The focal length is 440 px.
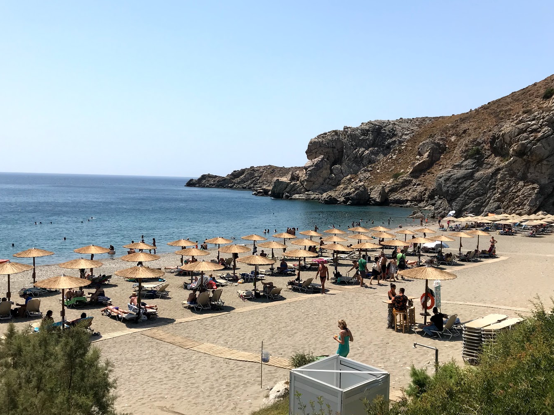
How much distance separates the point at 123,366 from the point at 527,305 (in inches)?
532

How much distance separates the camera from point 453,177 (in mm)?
65038

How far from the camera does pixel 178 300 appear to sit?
18.7 metres

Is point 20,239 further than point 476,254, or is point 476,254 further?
point 20,239

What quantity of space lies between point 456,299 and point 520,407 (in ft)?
45.7

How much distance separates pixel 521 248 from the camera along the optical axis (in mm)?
33256

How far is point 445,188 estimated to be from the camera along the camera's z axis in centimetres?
6510

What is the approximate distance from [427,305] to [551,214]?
154 ft

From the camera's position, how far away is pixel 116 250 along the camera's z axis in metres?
39.5

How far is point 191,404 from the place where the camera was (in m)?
9.05

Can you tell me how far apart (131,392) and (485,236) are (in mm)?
39257

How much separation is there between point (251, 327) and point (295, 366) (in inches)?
184

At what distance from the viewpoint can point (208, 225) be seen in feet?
203

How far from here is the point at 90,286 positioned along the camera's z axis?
813 inches

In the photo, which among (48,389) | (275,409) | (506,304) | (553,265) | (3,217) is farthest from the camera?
(3,217)

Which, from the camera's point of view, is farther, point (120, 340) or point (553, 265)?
point (553, 265)

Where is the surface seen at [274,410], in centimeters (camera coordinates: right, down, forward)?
(-6, 391, 846)

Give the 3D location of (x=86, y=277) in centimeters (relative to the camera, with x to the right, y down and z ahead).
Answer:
(-961, 351, 2195)

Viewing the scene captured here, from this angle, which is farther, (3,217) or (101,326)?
(3,217)

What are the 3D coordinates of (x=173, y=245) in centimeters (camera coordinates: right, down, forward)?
(-578, 212, 2452)

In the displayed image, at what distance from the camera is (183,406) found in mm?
8916

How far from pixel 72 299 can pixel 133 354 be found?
22.4 ft

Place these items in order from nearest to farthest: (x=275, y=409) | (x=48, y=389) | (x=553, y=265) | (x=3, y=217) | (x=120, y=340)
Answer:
(x=48, y=389) < (x=275, y=409) < (x=120, y=340) < (x=553, y=265) < (x=3, y=217)
